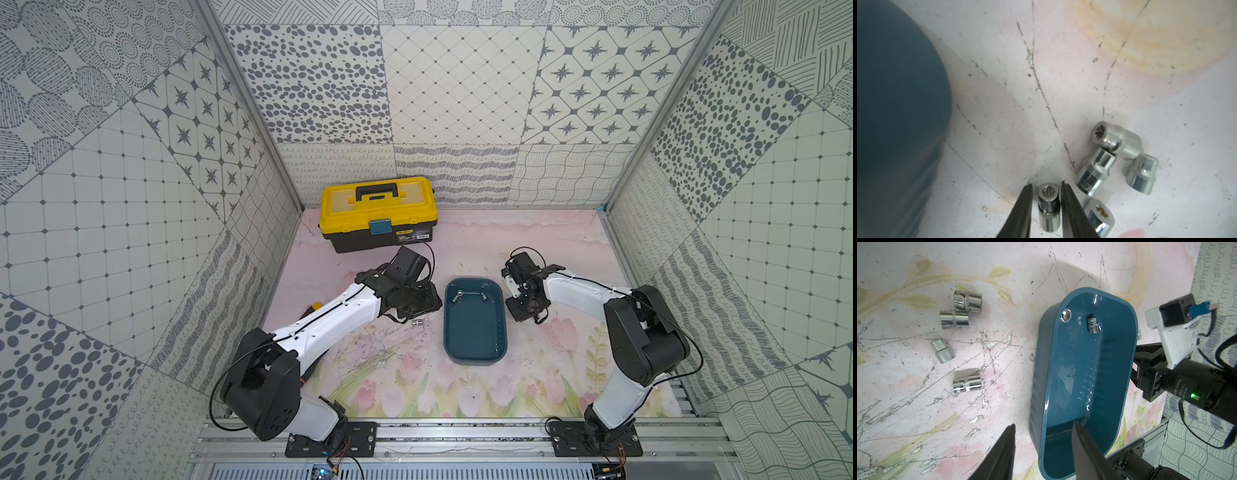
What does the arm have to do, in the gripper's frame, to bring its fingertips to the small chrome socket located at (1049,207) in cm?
0.2 to the right, 0.1 down, 0.9 back
